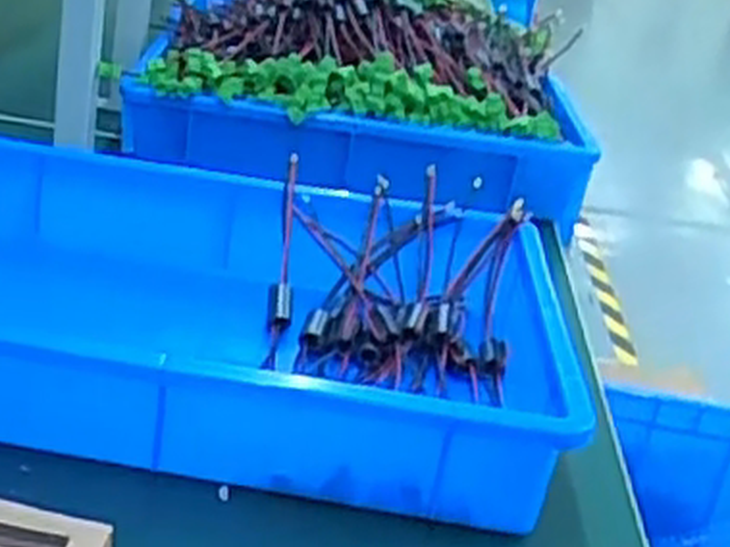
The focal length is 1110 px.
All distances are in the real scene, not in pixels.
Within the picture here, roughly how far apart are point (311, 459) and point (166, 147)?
0.418 m

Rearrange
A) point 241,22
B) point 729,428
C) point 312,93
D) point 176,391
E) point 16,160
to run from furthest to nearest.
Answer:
point 729,428 → point 241,22 → point 312,93 → point 16,160 → point 176,391

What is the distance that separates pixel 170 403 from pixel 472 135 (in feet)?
1.613

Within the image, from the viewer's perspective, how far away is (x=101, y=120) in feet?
3.345

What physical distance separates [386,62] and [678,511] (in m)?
0.676

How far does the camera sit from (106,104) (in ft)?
3.269

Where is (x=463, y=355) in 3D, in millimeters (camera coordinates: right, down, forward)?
(61, 51, 725)

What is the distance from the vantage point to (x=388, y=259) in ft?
2.588

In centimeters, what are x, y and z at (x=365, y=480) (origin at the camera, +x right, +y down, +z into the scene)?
(-0.1, 10.6, 58.1)

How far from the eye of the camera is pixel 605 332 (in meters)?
2.323

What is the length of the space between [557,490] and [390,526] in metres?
0.089

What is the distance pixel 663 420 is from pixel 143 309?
0.730 m

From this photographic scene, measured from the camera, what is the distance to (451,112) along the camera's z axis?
38.50 inches

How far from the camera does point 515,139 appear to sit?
0.972m

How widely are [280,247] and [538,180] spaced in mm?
284

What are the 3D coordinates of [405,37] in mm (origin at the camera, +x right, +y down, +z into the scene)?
(37, -218, 1036)

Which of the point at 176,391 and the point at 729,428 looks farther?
the point at 729,428

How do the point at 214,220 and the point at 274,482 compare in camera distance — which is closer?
the point at 274,482

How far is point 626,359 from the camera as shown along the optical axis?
7.672ft

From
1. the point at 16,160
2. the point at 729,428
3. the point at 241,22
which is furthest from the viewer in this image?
the point at 729,428

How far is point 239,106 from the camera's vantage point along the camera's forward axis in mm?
913

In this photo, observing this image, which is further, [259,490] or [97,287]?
[97,287]

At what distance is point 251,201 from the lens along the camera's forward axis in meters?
0.775
